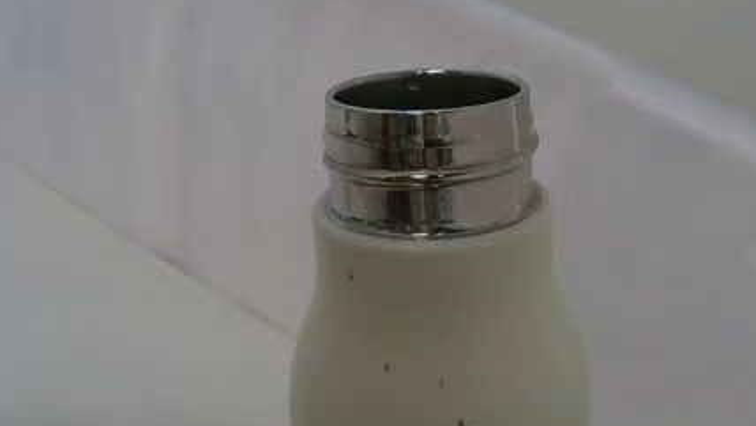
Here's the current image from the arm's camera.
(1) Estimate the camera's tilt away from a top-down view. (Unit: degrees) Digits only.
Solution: 73
